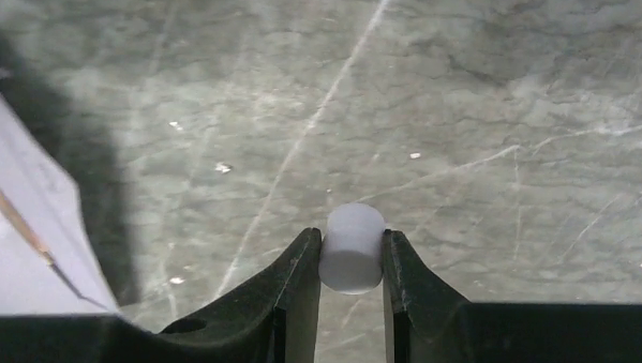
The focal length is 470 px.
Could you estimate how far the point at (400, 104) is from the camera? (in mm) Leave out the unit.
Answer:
205
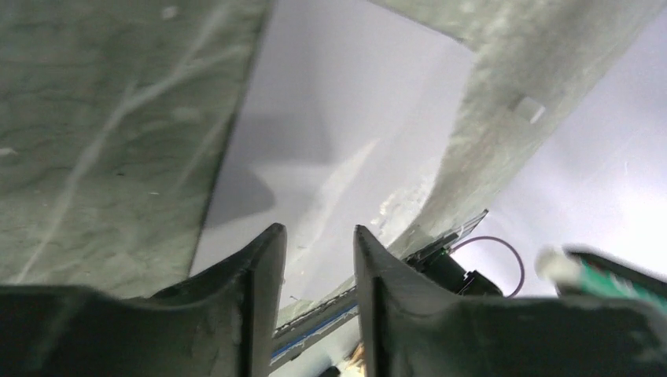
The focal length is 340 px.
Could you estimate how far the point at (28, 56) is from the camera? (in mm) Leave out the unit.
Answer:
68
